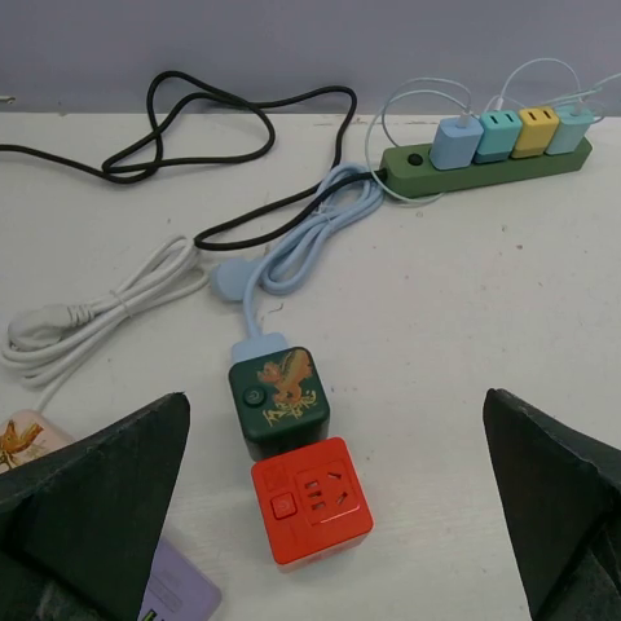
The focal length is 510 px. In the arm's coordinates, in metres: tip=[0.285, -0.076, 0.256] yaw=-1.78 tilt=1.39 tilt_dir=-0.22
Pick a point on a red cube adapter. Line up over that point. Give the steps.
Red cube adapter: at (312, 501)
Spot straight below the gripper: (325, 506)
Error right in the image ≈ -0.008 m
Error up in the image ≈ 0.002 m
Image right, in the arm's axes = (cos(yaw), sin(yaw)) = (cos(-1.78), sin(-1.78)) = (-0.208, -0.978)
Image up, in the arm's axes = (-sin(yaw), cos(yaw)) = (0.978, -0.208)
Move = error right × image right + error up × image up = -0.008 × (-0.208, -0.978) + 0.002 × (0.978, -0.208) = (0.004, 0.007) m
New position = tip + move = (0.285, -0.076) + (0.004, 0.007) = (0.289, -0.069) m
Length of the move = √(0.004² + 0.007²) = 0.008 m
Lined up to begin with (within 0.02 m)? 0.008 < 0.02, so yes
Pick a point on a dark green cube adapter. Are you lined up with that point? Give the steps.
Dark green cube adapter: at (283, 410)
Spot straight below the gripper: (325, 506)
Error right in the image ≈ -0.028 m
Error up in the image ≈ 0.056 m
Image right, in the arm's axes = (cos(yaw), sin(yaw)) = (cos(-1.78), sin(-1.78)) = (-0.208, -0.978)
Image up, in the arm's axes = (-sin(yaw), cos(yaw)) = (0.978, -0.208)
Move = error right × image right + error up × image up = -0.028 × (-0.208, -0.978) + 0.056 × (0.978, -0.208) = (0.061, 0.016) m
New position = tip + move = (0.285, -0.076) + (0.061, 0.016) = (0.346, -0.060) m
Length of the move = √(0.061² + 0.016²) = 0.063 m
Lined up (within 0.02 m)? 0.063 ≥ 0.02, so no
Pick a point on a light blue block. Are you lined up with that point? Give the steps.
Light blue block: at (453, 148)
Spot straight below the gripper: (325, 506)
Error right in the image ≈ 0.111 m
Error up in the image ≈ 0.338 m
Image right, in the arm's axes = (cos(yaw), sin(yaw)) = (cos(-1.78), sin(-1.78)) = (-0.208, -0.978)
Image up, in the arm's axes = (-sin(yaw), cos(yaw)) = (0.978, -0.208)
Move = error right × image right + error up × image up = 0.111 × (-0.208, -0.978) + 0.338 × (0.978, -0.208) = (0.307, -0.179) m
New position = tip + move = (0.285, -0.076) + (0.307, -0.179) = (0.592, -0.255) m
Length of the move = √(0.307² + (-0.179)²) = 0.355 m
Lined up (within 0.02 m)? 0.355 ≥ 0.02, so no
